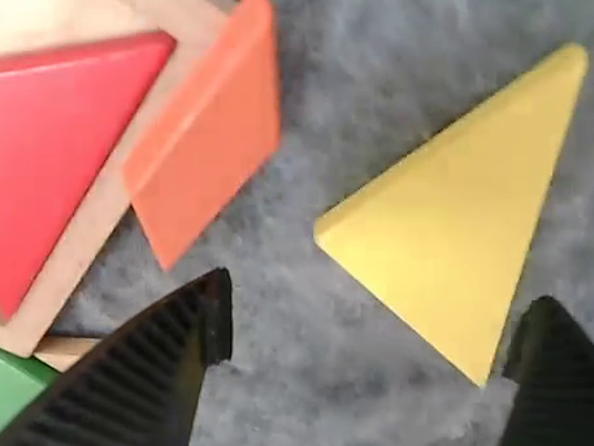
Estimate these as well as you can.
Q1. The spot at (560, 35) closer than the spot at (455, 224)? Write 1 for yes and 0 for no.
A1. 1

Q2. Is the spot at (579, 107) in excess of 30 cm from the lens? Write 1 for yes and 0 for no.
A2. 0

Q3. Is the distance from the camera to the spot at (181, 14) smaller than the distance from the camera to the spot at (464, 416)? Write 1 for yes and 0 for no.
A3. 1

